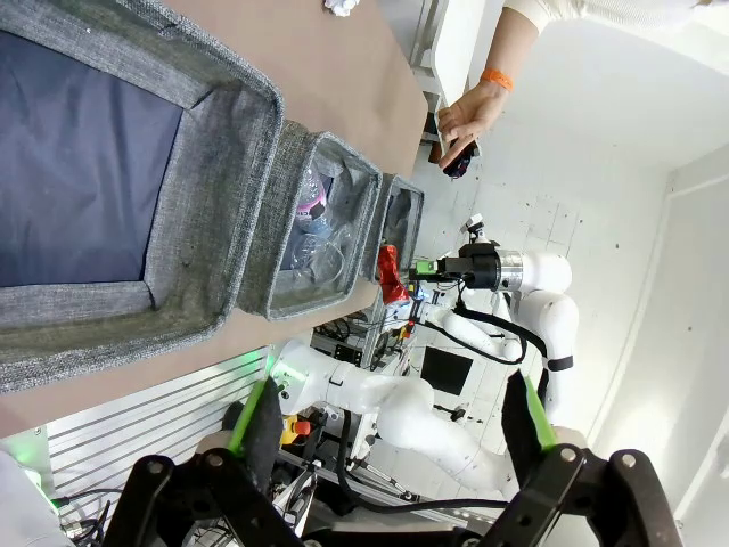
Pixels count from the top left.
> What's the extra depth of the point at (279, 356) beyond the point at (267, 405)? No need to be exact.
About 870 mm.
> What's the extra depth of the point at (686, 261) beyond the point at (337, 323)? No need to be exact.
About 519 mm.
> For this image, is the camera closer to the point at (155, 484) or not, when compared with the point at (305, 480)? Answer yes or no.
Yes.
> Distance of the point at (671, 213) from the lens? No need to be exact.
I'd estimate 3240 mm.
